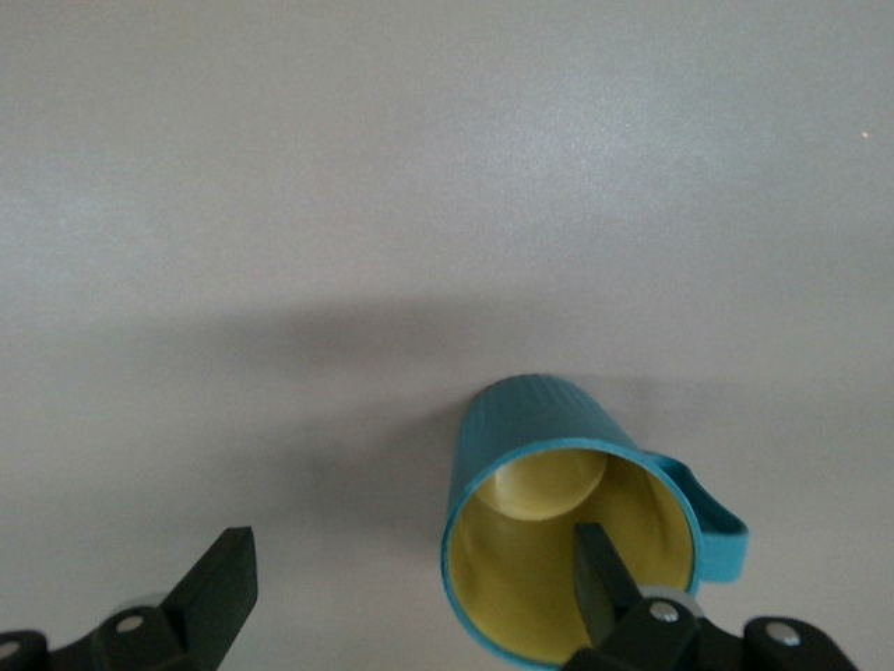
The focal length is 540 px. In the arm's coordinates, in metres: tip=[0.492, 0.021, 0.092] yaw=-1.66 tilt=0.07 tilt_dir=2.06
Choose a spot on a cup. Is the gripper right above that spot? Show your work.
Cup: pixel (545, 464)
Spot straight below the gripper: (437, 432)
Error right in the picture ≈ 0.050 m
Error up in the picture ≈ -0.015 m
Picture right, in the arm's axes = (cos(yaw), sin(yaw)) = (cos(-1.66), sin(-1.66)) = (-0.089, -0.996)
Picture up, in the arm's axes = (-sin(yaw), cos(yaw)) = (0.996, -0.089)
Move = error right · picture right + error up · picture up = 0.050 · (-0.089, -0.996) + (-0.015) · (0.996, -0.089) = (-0.019, -0.048) m
Target = tip + move = (0.492, 0.021) + (-0.019, -0.048) = (0.473, -0.027) m
Length of the move = √((-0.019)² + (-0.048)²) = 0.052 m
Lined up (within 0.02 m)? 0.052 ≥ 0.02, so no
